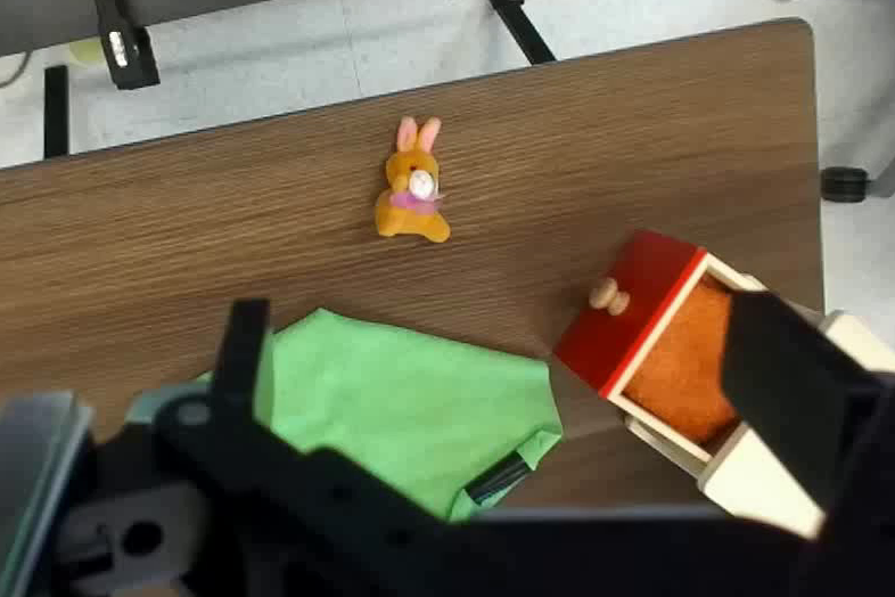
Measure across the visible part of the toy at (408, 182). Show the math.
Actual span ≈ 7.6 cm
Edges: (403, 119), (413, 234)
Span in pixels = √((413 - 403)² + (234 - 119)²) = 115 px
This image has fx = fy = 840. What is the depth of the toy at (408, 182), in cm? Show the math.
Depth = focal length × actual span / span in pixels = 840 × 7.6 / 115 = 55.5 cm
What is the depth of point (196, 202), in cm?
54.5
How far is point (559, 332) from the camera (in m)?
0.60
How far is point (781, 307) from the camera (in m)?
0.15
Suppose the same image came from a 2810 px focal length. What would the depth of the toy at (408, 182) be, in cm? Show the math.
Depth = focal length × actual span / span in pixels = 2810 × 7.6 / 115 = 185.7 cm
